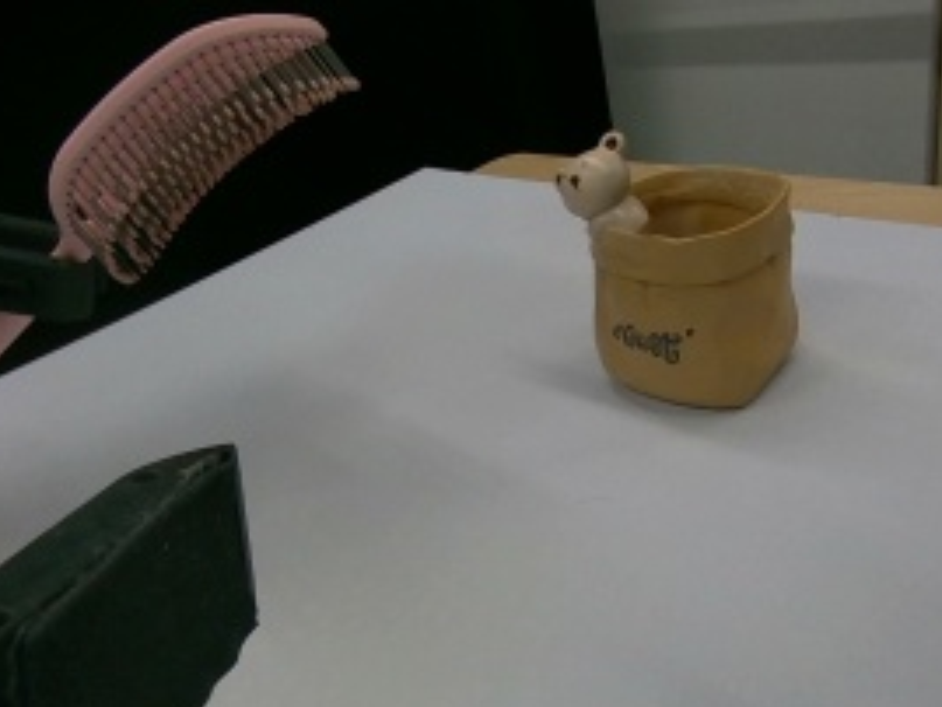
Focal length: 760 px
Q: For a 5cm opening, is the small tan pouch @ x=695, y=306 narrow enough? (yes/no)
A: No
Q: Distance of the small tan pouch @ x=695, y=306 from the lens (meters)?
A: Around 0.280m.
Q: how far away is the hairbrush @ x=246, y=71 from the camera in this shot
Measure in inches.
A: Somewhere near 10.3in.
